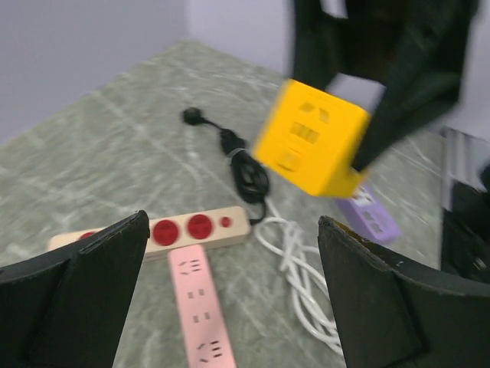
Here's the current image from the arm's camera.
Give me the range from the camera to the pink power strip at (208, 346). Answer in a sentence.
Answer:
Relative to the camera, the pink power strip at (208, 346) sits at a depth of 30.7 cm.
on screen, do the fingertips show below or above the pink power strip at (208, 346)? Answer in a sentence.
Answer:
In the photo, the fingertips are above the pink power strip at (208, 346).
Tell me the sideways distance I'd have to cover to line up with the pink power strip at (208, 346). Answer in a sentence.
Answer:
The left/right displacement of the pink power strip at (208, 346) relative to the tool tip is 3.0 cm to the left.
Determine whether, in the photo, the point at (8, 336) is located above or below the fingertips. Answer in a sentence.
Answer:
The point at (8, 336) appears below the fingertips in the photo.
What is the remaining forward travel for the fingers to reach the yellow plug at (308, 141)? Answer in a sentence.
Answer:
Ignoring sideways offset, the yellow plug at (308, 141) is ahead of the fingertips along the gripper's axis by 5.4 cm.
